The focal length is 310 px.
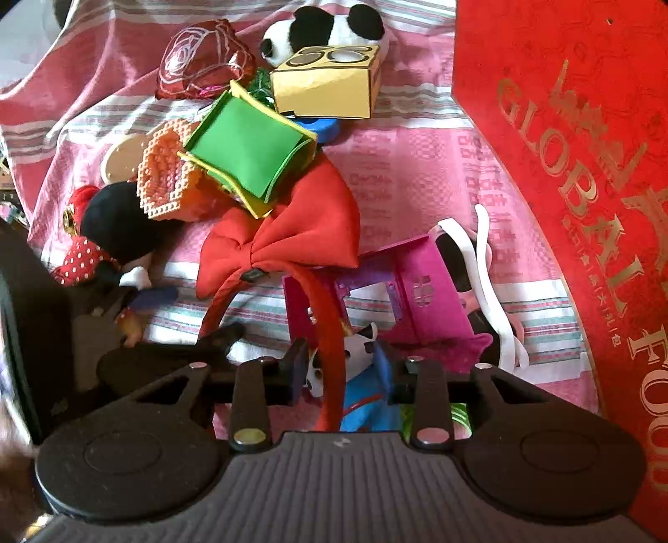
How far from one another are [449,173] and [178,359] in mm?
267

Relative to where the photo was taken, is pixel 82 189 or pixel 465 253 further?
pixel 82 189

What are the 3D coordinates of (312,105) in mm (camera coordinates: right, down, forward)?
(-29, -164, 272)

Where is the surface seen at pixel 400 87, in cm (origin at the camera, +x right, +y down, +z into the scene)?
(7.0, -22.8, 32.9)

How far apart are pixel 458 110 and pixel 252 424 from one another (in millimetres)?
357

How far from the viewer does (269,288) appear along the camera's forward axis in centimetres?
26.0

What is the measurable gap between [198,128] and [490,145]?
0.849 ft

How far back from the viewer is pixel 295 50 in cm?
31.9

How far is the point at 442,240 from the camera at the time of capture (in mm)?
234

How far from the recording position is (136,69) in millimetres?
306

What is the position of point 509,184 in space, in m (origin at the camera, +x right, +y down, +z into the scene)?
(0.158, -0.085, 0.259)

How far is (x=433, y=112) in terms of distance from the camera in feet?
1.002

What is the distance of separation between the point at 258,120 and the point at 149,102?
30.8 centimetres

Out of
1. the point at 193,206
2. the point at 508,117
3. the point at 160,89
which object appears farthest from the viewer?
the point at 160,89

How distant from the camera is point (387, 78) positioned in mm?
340

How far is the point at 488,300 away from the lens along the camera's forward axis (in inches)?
7.54

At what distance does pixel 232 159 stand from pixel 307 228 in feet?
0.237

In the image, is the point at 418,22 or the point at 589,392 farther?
the point at 418,22

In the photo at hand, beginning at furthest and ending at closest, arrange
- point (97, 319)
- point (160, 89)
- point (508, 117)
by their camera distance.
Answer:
point (160, 89), point (508, 117), point (97, 319)

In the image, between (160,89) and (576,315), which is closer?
(576,315)

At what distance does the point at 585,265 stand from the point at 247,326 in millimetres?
270

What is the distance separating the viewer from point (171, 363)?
0.484ft

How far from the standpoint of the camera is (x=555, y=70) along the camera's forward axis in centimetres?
13.2
